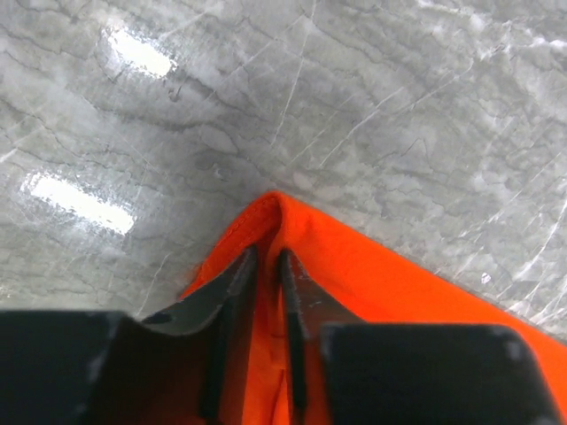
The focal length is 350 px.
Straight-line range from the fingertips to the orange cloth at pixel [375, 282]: 0.059 m.
